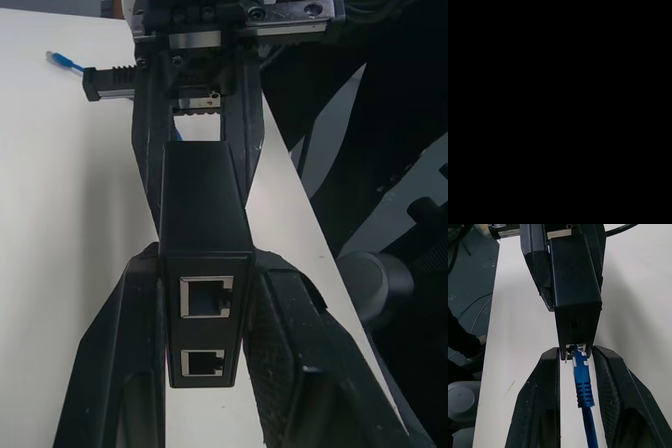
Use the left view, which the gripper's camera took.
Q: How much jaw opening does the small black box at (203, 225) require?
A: 1.9cm.
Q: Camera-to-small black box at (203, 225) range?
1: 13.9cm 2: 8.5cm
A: 2
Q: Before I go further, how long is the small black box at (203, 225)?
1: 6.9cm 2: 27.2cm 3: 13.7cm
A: 1
